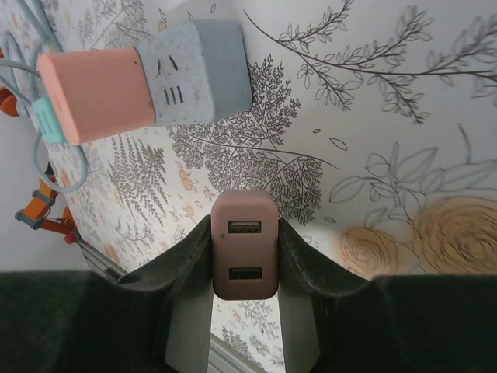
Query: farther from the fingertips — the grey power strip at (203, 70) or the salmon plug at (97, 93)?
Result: the salmon plug
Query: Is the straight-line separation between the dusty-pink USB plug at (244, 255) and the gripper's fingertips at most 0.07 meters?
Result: yes
